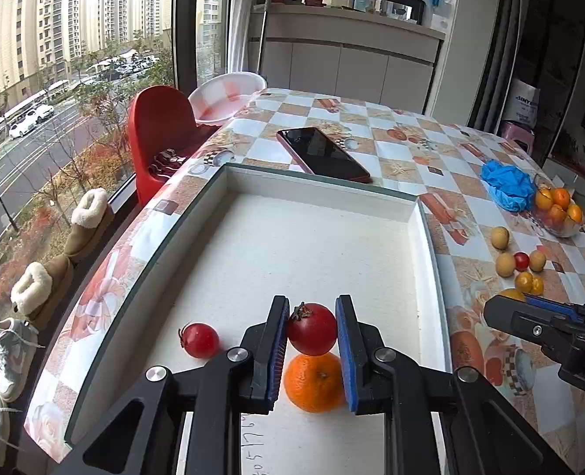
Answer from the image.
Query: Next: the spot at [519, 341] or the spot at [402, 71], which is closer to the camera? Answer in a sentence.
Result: The closer one is the spot at [519, 341].
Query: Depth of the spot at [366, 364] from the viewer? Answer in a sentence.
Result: It's 0.07m away.
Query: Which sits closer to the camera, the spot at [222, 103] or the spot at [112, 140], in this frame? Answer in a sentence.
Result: It looks like the spot at [222, 103] is nearer.
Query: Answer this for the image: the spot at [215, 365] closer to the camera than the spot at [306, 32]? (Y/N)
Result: Y.
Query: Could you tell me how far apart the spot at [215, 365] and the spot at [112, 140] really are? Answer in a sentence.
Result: It's about 1.94m.
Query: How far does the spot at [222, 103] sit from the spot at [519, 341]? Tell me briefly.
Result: Just about 1.42m.
